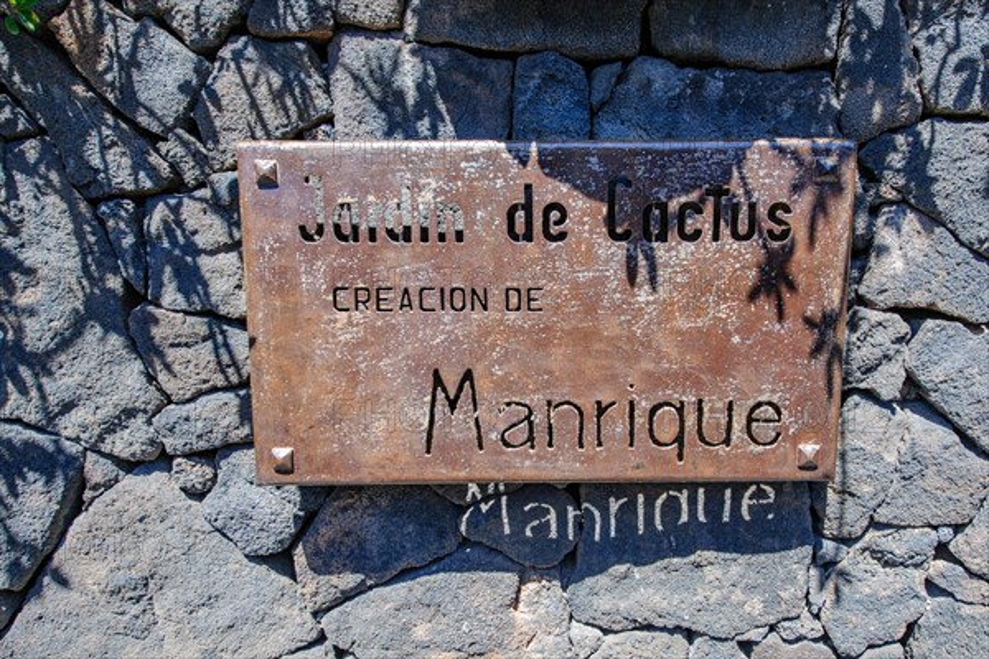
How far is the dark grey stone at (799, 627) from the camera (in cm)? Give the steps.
Endpoints: (781, 638), (819, 620)
Actual size ≈ 9.8 cm
Size in pixels = √((819 − 781)² + (638 − 620)²) = 42 px
Focal length ≈ 790 px
Distance = focal length × actual size / size in pixels = 790 × 9.8 / 42 = 184.3 cm
